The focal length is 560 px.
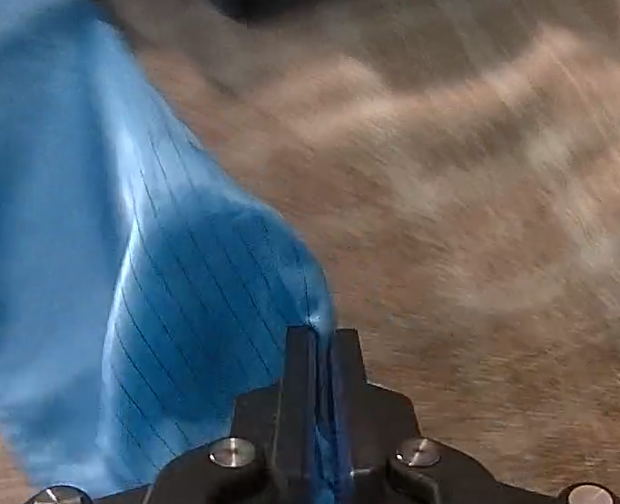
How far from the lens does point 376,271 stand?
16.6 cm

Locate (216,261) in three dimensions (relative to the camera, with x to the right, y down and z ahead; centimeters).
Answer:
(-2.2, 0.3, 13.0)

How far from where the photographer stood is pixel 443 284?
6.31 inches

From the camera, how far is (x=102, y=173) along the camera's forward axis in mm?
187

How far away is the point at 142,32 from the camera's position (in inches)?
8.81

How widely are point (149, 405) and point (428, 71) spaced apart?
0.141m

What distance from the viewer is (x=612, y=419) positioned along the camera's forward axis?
136 mm

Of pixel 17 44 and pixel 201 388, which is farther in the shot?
pixel 17 44

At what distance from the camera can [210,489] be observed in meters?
0.073

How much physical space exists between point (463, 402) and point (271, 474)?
8.4cm

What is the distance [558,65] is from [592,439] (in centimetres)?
12.5

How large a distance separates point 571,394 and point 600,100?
0.098 m

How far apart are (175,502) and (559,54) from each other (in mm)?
184

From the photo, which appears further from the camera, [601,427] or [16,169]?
[16,169]

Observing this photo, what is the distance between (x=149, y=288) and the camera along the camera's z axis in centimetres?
12.9

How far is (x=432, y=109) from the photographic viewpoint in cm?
18.0

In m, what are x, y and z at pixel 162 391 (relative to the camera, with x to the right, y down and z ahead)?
(-0.037, 0.036, 0.134)

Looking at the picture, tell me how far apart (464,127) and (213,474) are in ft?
0.456

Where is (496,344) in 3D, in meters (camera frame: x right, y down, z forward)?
(0.053, 0.027, 0.151)

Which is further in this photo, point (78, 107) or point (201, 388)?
point (78, 107)

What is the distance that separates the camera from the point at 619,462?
131 millimetres
